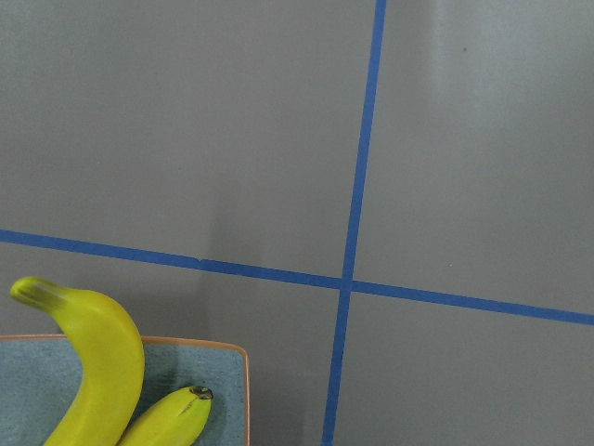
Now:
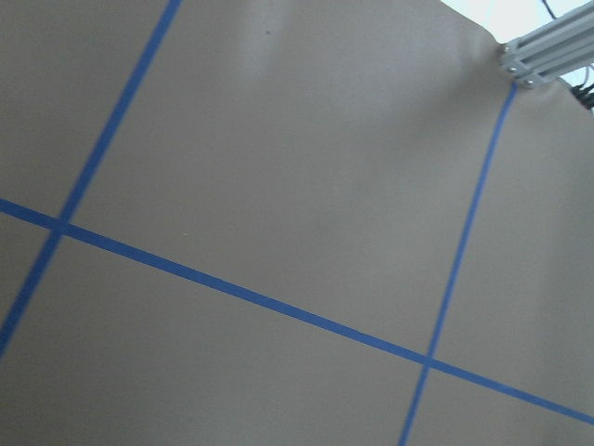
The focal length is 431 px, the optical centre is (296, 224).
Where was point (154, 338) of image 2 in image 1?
[451, 369]
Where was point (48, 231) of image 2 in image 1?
[339, 291]
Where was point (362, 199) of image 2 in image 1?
out of view
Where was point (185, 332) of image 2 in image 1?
[476, 358]
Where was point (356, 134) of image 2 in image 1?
[585, 119]
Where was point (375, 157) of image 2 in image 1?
out of view
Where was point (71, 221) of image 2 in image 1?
[353, 278]
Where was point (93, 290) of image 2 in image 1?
[388, 335]
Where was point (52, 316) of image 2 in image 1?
[362, 365]
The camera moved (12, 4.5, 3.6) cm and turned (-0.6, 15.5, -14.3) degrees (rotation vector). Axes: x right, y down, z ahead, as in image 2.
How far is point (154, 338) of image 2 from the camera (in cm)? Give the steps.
Match in image 1: (451, 369)
Lens distortion: small
Without the rotation = (451, 369) rotated by (0.6, -15.5, 14.3) degrees = (292, 376)
Parallax in x = 292 − 154 = 138 px
Pixels from centre = 292 − 296 = -4 px
Depth = (focal length × move right − pixels from centre × move ahead) ÷ parallax = (431 × 12 − (-4) × 3.6) ÷ 138 = (5172 − (-14.4)) ÷ 138 = 5186.4 ÷ 138 = 37.6 cm
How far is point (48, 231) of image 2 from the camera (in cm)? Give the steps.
Match in image 1: (339, 291)
Lens distortion: small
Without the rotation = (339, 291) rotated by (0.6, -15.5, 14.3) degrees = (205, 281)
Parallax in x = 205 − 48 = 157 px
Pixels from centre = 205 − 296 = -91 px
Depth = (focal length × move right − pixels from centre × move ahead) ÷ parallax = (431 × 12 − (-91) × 3.6) ÷ 157 = (5172 − (-327.6)) ÷ 157 = 5499.6 ÷ 157 = 35.0 cm
